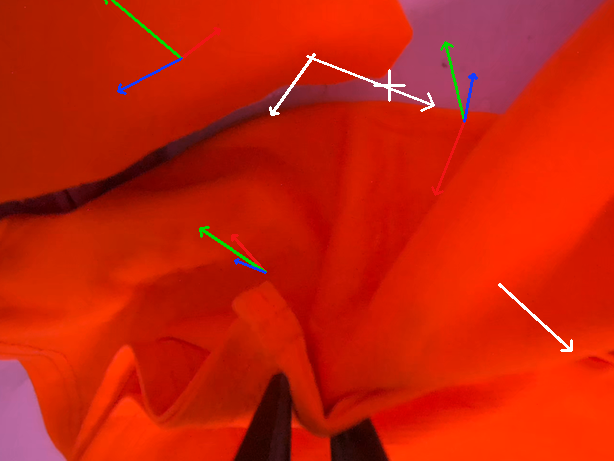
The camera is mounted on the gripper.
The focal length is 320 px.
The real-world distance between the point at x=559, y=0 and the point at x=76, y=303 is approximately 7.4 inches.
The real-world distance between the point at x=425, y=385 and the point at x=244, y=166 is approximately 3.4 inches.
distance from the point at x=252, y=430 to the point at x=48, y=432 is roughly 6.5 inches
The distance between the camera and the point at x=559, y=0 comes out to 3.5 inches.
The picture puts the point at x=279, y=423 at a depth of 3.0 inches.
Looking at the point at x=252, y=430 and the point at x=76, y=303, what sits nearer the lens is the point at x=252, y=430.
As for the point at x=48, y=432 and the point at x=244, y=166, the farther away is the point at x=48, y=432.
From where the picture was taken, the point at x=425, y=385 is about 3.6 inches away.
